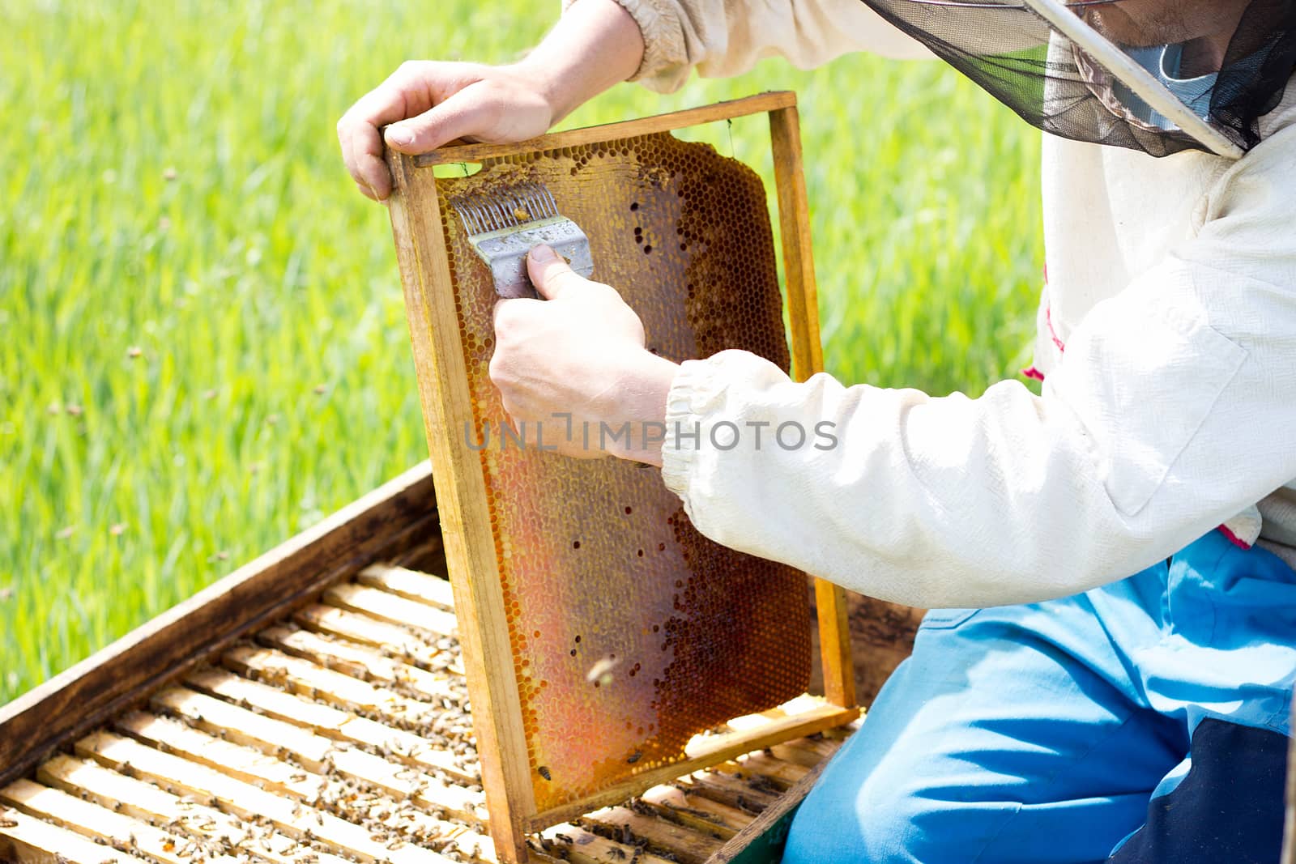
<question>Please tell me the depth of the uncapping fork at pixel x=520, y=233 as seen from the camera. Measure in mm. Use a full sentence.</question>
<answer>Measured from the camera, the uncapping fork at pixel x=520, y=233 is 1246 mm away.</answer>
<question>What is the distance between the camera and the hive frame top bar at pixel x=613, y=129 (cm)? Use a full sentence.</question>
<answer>Along the camera's viewing axis, the hive frame top bar at pixel x=613, y=129 is 128.3 cm out.</answer>
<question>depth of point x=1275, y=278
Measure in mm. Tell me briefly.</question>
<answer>The depth of point x=1275, y=278 is 1043 mm.</answer>
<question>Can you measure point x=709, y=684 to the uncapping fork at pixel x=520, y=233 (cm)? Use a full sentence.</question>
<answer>The direct distance between point x=709, y=684 and the uncapping fork at pixel x=520, y=233 works out to 33.8 cm.</answer>
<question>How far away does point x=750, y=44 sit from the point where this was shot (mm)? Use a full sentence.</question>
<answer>Seen from the camera, point x=750, y=44 lies at a depth of 1408 mm.</answer>
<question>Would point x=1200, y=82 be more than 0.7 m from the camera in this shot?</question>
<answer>yes</answer>
